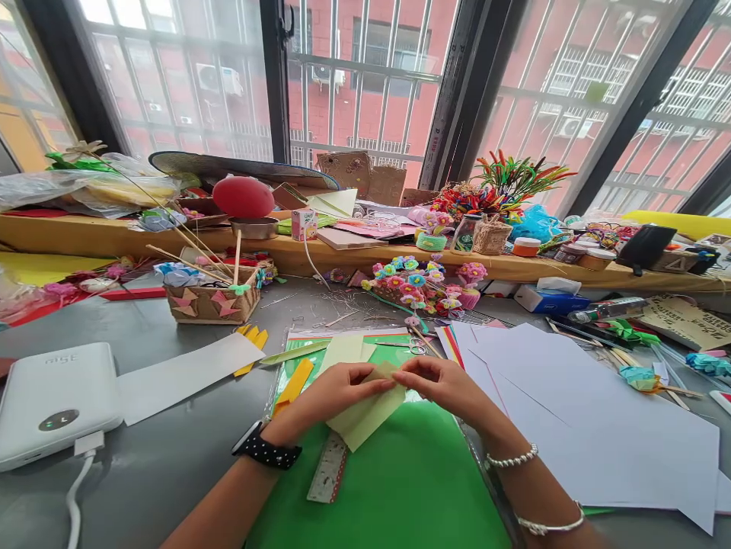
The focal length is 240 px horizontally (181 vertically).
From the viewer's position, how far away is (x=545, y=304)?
0.547 metres

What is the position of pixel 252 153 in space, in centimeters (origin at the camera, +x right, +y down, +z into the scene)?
(-48.5, -70.0, 110.1)

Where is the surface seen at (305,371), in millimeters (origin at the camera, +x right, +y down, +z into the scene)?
(-80, 175, 346)

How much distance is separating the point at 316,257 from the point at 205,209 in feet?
1.182

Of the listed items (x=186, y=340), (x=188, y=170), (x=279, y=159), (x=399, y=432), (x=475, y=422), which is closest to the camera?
(x=475, y=422)

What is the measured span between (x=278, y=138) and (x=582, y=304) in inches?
50.75

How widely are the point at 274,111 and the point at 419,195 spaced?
0.682 metres

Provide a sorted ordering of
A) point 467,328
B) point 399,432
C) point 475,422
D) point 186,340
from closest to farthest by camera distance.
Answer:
point 475,422, point 399,432, point 186,340, point 467,328

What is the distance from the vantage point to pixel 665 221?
927 millimetres

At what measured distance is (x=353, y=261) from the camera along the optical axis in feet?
1.913

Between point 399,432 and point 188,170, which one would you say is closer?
point 399,432

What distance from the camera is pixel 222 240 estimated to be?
57.2 centimetres

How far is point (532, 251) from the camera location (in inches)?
23.25

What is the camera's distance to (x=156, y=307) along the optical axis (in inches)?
18.58

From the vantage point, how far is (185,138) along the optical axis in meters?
1.122

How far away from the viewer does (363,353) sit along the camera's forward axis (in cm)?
38.0

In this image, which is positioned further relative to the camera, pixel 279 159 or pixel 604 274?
pixel 279 159

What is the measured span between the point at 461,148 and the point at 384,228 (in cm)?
65.2

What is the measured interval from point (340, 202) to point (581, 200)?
1150 millimetres

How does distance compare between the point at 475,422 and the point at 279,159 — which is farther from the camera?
the point at 279,159

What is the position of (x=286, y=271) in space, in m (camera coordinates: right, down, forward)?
(-0.204, -0.013, 0.665)

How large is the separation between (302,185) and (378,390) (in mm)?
954

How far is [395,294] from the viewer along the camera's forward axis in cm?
53.5
